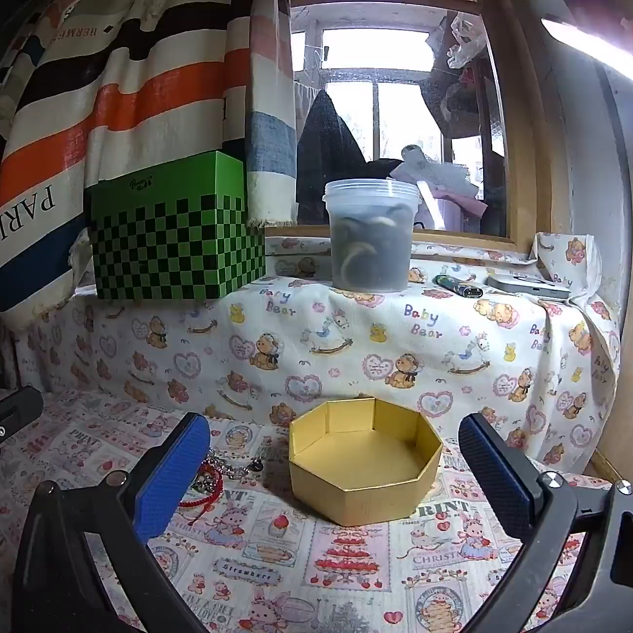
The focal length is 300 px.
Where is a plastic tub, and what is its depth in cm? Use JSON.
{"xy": [371, 212], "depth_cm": 24.8}
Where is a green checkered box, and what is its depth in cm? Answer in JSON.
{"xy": [168, 232], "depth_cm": 22.9}
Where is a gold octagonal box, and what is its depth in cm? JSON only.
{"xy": [363, 460], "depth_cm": 24.7}
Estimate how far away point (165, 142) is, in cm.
29.7
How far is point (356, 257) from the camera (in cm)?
26.6
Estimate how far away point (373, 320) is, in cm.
25.7
